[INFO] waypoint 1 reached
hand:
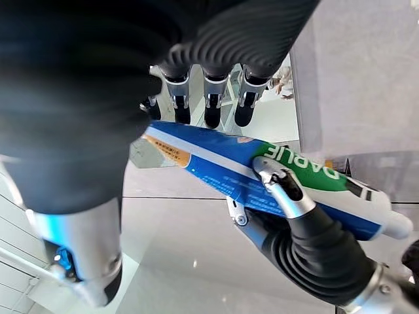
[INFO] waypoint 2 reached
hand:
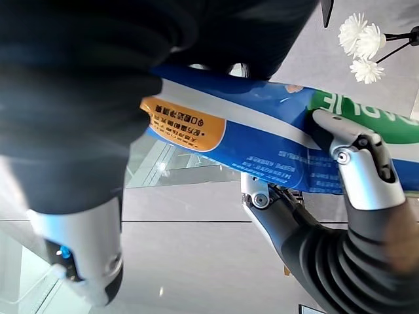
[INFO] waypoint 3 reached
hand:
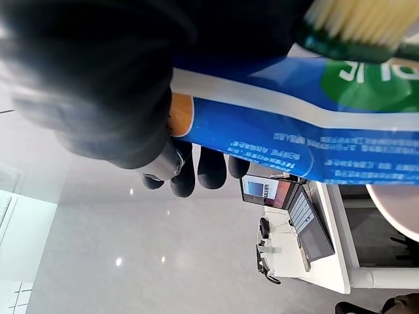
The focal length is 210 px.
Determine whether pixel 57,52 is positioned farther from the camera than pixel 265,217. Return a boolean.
False

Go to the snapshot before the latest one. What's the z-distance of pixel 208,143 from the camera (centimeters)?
10.8 centimetres

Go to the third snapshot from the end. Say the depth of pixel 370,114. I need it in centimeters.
43.5 centimetres

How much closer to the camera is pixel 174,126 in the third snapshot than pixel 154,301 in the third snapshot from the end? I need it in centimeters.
141.7 centimetres

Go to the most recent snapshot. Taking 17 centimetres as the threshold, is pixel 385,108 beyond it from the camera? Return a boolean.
False

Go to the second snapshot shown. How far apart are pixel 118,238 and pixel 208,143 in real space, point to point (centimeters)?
6.0 centimetres

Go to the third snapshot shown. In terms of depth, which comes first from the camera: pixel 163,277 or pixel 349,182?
Pixel 349,182

